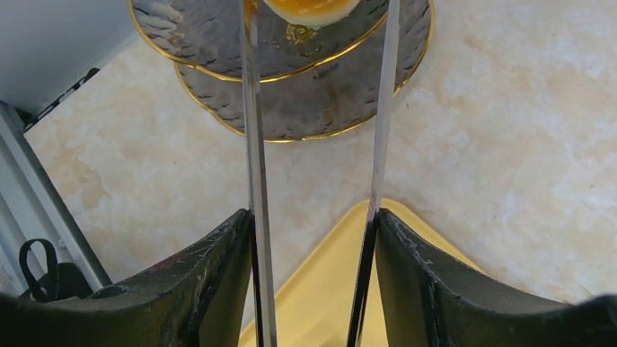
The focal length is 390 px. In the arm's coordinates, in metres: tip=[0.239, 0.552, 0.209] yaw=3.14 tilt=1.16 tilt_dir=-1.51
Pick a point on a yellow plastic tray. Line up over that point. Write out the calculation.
Yellow plastic tray: pixel (314, 297)
Spot straight below the gripper: (349, 250)
Offset right in the image ≈ -0.029 m
Offset up in the image ≈ -0.037 m
Image right, in the arm's axes = (cos(yaw), sin(yaw)) = (cos(3.14), sin(3.14)) = (-1.000, 0.002)
Image up, in the arm's axes = (-sin(yaw), cos(yaw)) = (-0.002, -1.000)
Move = offset right × image right + offset up × image up = -0.029 × (-1.000, 0.002) + (-0.037) × (-0.002, -1.000) = (0.029, 0.037) m
Target = tip + move = (0.239, 0.552) + (0.029, 0.037) = (0.268, 0.589) m
Distance to move = √(0.029² + 0.037²) = 0.047 m
Lined up before the move (within 0.02 m)? 0.047 ≥ 0.02, so no
